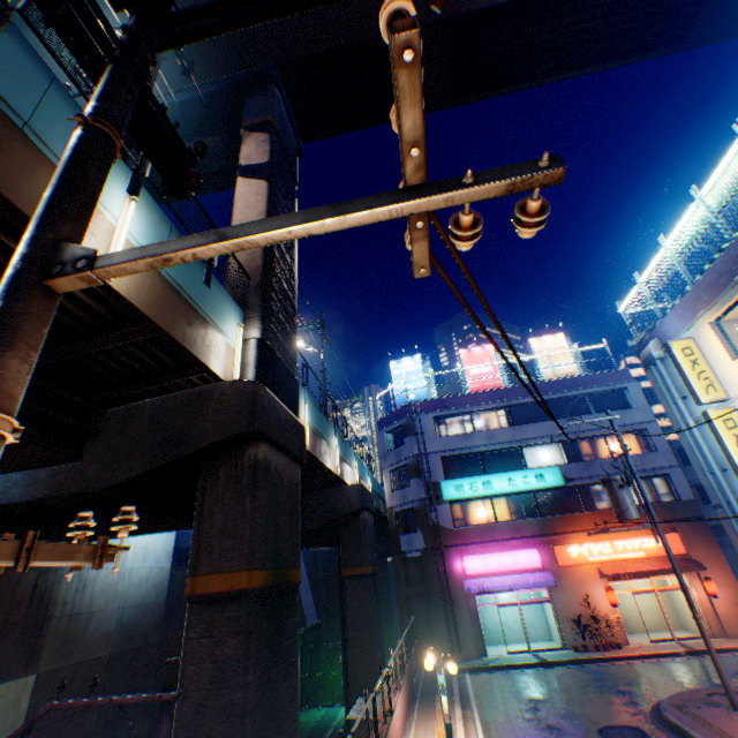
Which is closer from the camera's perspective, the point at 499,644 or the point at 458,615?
the point at 458,615

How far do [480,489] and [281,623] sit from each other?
18569 millimetres

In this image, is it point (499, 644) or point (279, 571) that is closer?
point (279, 571)

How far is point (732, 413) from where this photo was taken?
40.6ft

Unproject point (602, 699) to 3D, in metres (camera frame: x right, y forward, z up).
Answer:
(8.73, 13.79, -12.35)

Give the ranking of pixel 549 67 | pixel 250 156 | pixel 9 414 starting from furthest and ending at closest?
pixel 549 67, pixel 250 156, pixel 9 414

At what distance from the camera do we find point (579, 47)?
703 inches

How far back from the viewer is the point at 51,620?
12570 mm

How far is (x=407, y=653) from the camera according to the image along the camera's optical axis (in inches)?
730

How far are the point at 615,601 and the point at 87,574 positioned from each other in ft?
83.5

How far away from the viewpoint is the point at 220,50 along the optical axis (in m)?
15.3

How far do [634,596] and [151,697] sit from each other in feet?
92.8

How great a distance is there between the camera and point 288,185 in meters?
16.2

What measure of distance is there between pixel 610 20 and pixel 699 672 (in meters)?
28.9

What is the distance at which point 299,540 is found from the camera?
1026 cm

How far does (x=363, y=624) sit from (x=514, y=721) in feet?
25.4

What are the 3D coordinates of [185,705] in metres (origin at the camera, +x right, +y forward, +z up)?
(-3.37, 6.76, -6.16)

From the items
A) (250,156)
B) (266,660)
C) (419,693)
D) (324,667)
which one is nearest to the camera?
(266,660)

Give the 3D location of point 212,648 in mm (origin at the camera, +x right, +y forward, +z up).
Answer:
(-3004, 7094, -5376)

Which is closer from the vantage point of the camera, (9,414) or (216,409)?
(9,414)

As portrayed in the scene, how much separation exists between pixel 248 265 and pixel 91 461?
269 inches

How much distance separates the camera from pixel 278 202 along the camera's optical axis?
14109 millimetres

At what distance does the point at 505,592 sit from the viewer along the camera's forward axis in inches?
868
